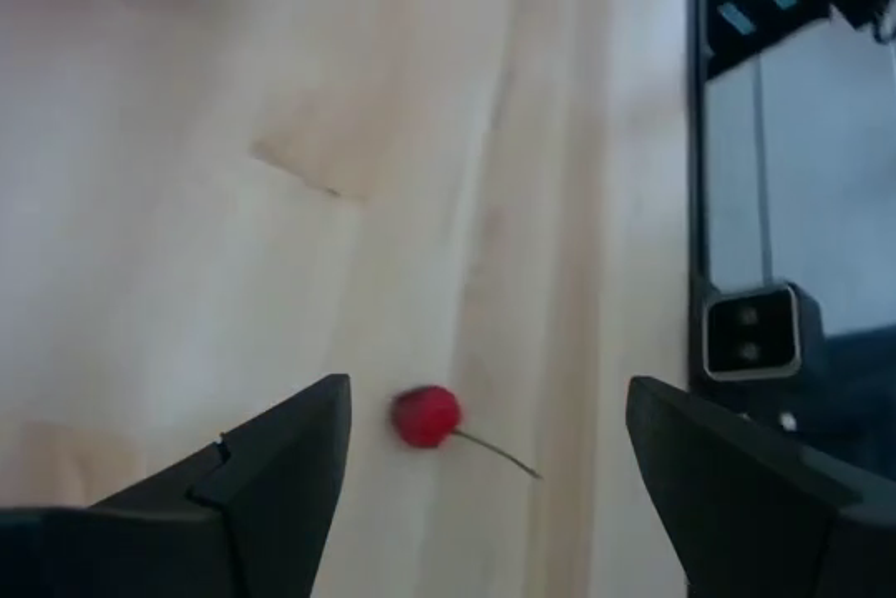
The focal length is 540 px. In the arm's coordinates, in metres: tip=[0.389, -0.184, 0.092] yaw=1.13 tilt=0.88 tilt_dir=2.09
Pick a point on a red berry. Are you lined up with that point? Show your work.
Red berry: pixel (425, 409)
Where the gripper would land if lowered straight down: (332, 431)
Error right in the image ≈ 0.025 m
Error up in the image ≈ 0.007 m
Image right, in the arm's axes = (cos(yaw), sin(yaw)) = (cos(1.13), sin(1.13)) = (0.427, 0.904)
Image up, in the arm's axes = (-sin(yaw), cos(yaw)) = (-0.904, 0.427)
Move = error right * image right + error up * image up = 0.025 * (0.427, 0.904) + 0.007 * (-0.904, 0.427) = (0.004, 0.026) m
New position = tip + move = (0.389, -0.184) + (0.004, 0.026) = (0.393, -0.158) m
Length of the move = sqrt(0.004^2 + 0.026^2) = 0.026 m
Lined up (within 0.02 m)? 0.026 >= 0.02, so no
